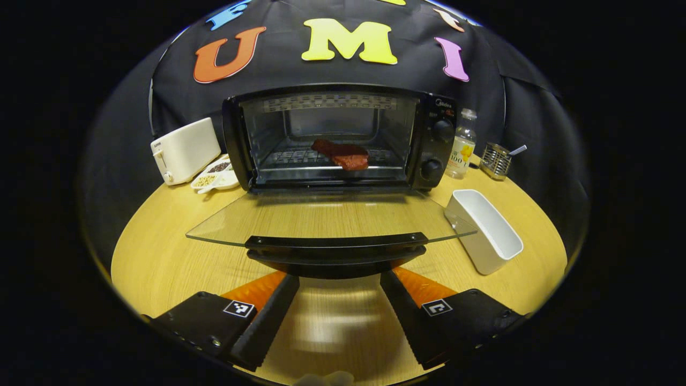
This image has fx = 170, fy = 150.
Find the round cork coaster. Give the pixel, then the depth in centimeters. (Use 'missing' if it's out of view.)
missing
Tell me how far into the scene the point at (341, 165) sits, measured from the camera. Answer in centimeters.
23.9 centimetres.
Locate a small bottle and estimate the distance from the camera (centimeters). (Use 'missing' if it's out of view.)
(461, 145), 27.6 centimetres
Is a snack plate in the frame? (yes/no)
Yes.
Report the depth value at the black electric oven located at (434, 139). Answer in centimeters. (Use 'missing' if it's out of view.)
19.8 centimetres.
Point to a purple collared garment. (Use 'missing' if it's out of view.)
missing
